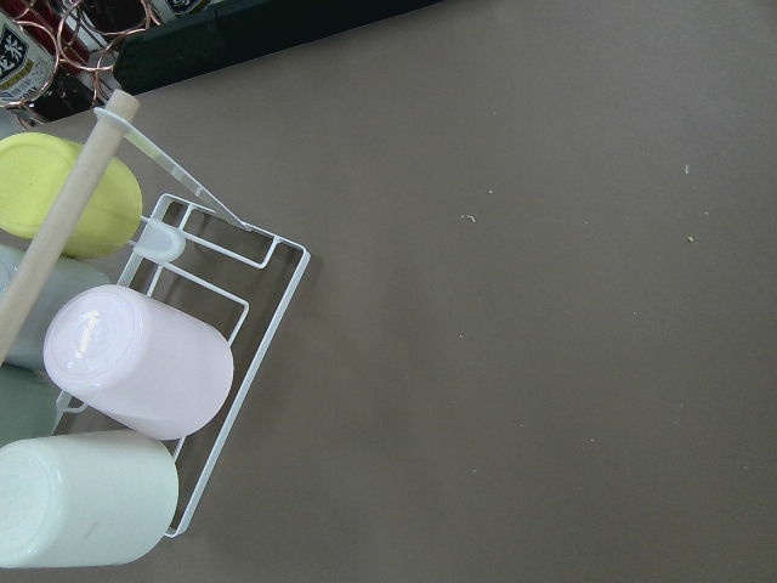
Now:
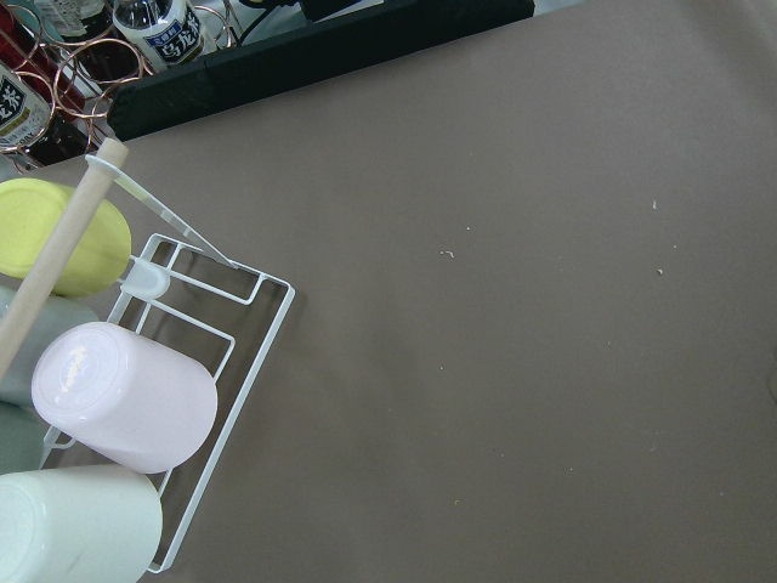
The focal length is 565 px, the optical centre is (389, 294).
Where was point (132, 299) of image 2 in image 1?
[143, 260]
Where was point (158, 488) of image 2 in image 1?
[173, 453]
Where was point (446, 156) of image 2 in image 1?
[468, 114]
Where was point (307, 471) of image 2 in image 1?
[323, 438]
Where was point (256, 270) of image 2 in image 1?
[270, 233]
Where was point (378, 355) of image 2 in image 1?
[395, 321]
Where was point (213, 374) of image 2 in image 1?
[227, 338]
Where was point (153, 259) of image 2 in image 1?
[164, 219]
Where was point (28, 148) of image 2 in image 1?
[32, 103]
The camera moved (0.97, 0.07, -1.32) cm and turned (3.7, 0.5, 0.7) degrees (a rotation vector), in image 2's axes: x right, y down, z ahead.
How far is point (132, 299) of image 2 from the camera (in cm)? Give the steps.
Match in image 1: (143, 260)
Lens distortion: small
Corrected for the turn = (143, 260) rotated by (-3.7, -0.5, -0.7) degrees = (137, 300)
Disparity in x = 137 - 132 = 5 px, too small to triangulate
Depth ≈ 46.9 cm
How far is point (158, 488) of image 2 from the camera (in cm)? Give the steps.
Match in image 1: (173, 453)
Lens distortion: small
Corrected for the turn = (173, 453) rotated by (-3.7, -0.5, -0.7) degrees = (165, 497)
Disparity in y = 497 - 488 = 9 px, too small to triangulate
Depth ≈ 42.5 cm
